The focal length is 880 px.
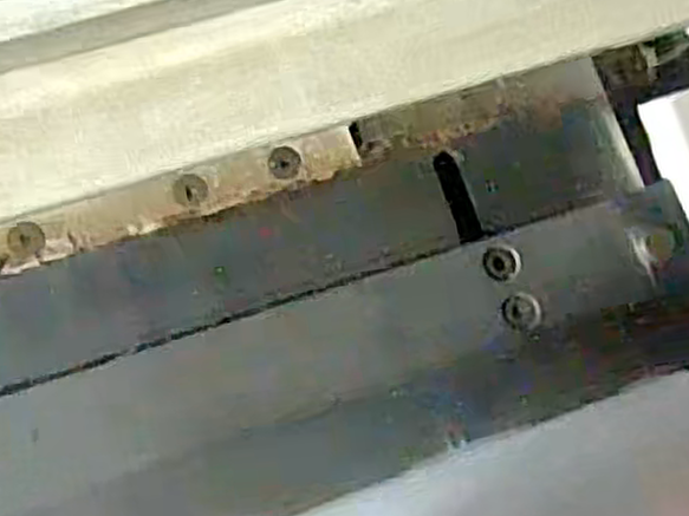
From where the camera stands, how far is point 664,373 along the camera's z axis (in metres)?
0.276

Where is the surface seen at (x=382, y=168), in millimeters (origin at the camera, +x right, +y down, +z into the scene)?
(10, -28, 272)

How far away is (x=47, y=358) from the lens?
238mm

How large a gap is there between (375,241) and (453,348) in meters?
0.038

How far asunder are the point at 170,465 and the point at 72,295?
5.5 cm

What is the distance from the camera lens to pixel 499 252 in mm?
270

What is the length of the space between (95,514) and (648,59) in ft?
0.783

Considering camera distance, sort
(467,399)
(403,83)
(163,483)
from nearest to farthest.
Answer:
(403,83) < (163,483) < (467,399)

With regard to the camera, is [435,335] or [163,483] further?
[435,335]

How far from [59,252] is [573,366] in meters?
0.153

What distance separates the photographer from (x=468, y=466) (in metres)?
0.245

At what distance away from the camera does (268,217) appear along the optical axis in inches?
10.23

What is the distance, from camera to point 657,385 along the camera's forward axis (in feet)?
0.889

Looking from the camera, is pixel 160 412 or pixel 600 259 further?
pixel 600 259

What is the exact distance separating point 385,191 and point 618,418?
3.61 inches

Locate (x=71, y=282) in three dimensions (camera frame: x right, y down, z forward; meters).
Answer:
(-0.079, 0.007, 0.244)

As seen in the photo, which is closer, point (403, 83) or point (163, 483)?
point (403, 83)

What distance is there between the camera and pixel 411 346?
0.858ft

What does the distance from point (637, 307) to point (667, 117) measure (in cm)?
6.1

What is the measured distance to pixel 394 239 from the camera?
268mm

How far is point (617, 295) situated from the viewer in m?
0.277

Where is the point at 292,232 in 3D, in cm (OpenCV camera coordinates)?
(-1.6, -0.8, 26.1)

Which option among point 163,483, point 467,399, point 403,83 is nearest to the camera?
point 403,83
